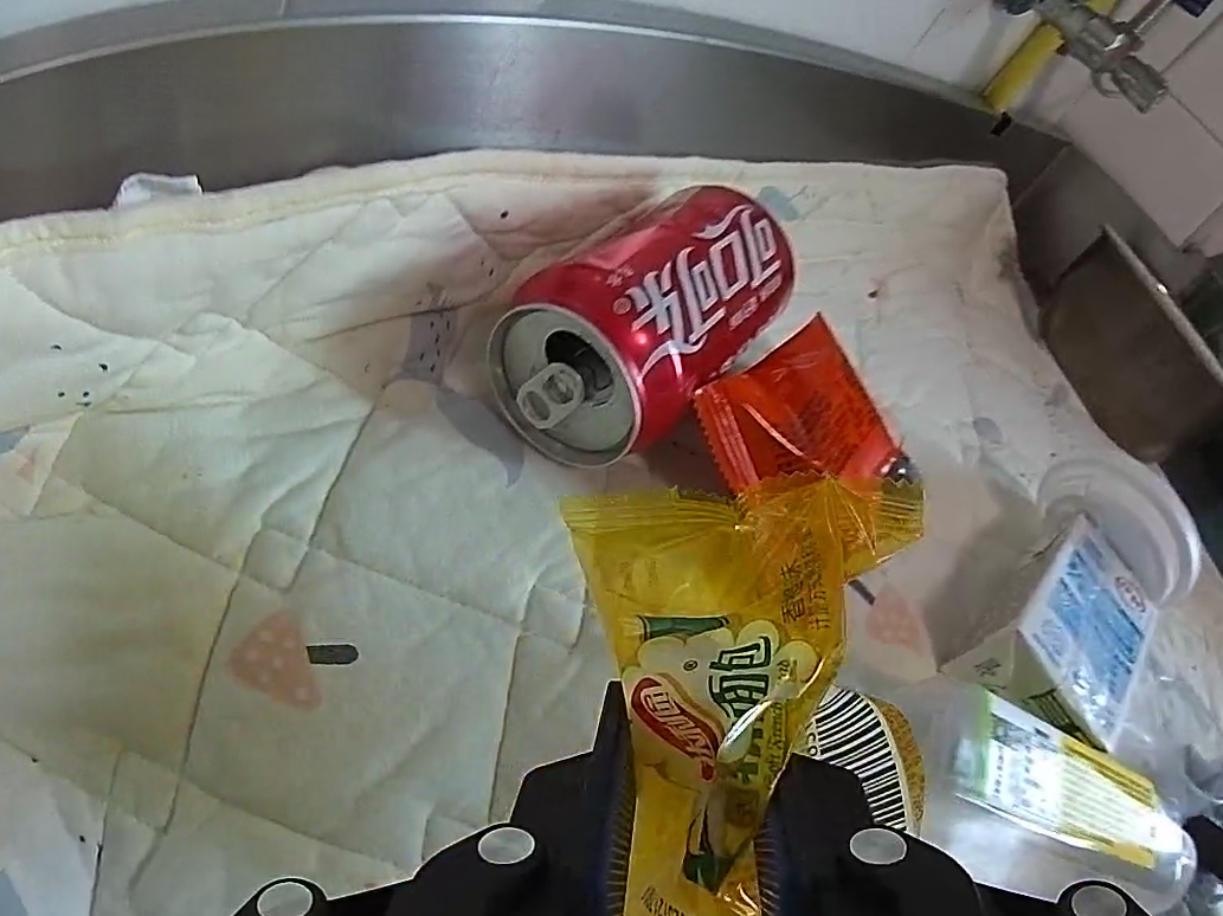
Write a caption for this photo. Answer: A gripper holds a yellow wrapper above a quilted cloth scattered with empty packaging.
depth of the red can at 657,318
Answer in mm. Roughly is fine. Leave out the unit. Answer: 197
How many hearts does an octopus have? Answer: An octopus has three hearts.
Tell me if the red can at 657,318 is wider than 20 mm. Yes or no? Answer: yes
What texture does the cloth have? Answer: The cloth has a quilted texture with stitched lines.
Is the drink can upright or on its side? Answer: On its side
